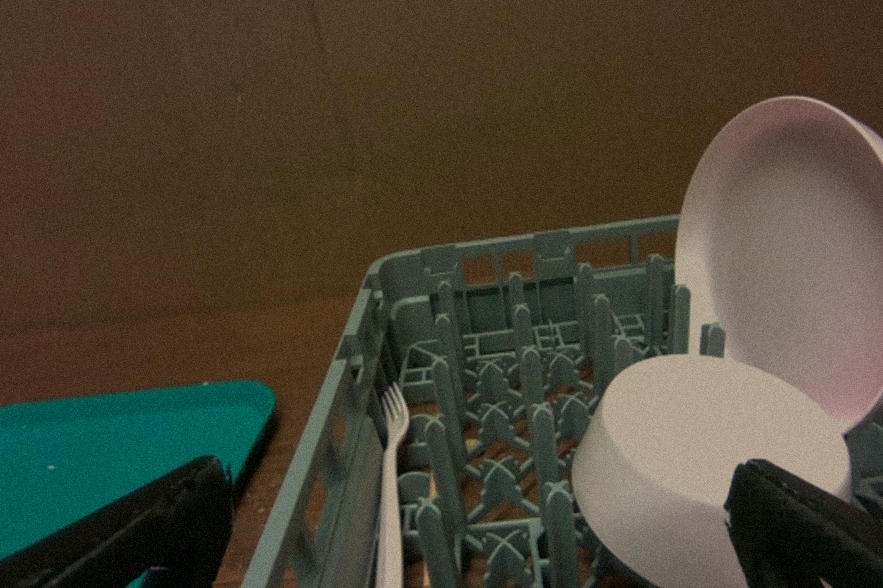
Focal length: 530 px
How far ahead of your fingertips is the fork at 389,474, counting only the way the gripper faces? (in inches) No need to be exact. 7
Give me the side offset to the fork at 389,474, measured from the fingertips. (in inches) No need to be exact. 2 to the left
